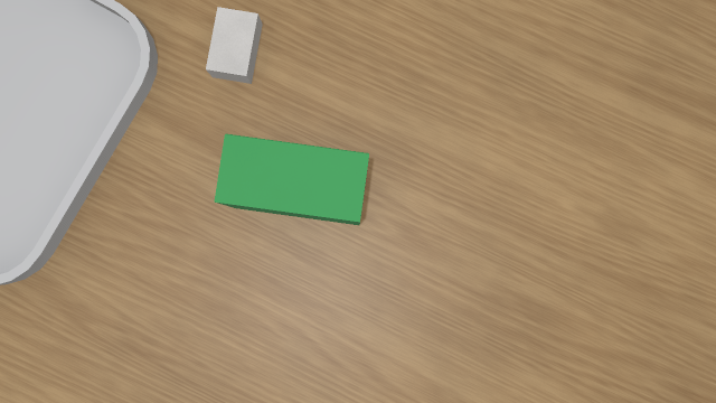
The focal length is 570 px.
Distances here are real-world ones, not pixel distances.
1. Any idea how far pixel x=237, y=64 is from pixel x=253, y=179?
3 inches.
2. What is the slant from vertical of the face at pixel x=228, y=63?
90 deg.
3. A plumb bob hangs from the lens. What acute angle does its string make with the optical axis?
4 deg.
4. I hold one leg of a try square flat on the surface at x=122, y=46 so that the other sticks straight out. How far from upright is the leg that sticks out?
0 deg.
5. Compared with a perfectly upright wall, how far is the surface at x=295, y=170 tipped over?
90 deg.
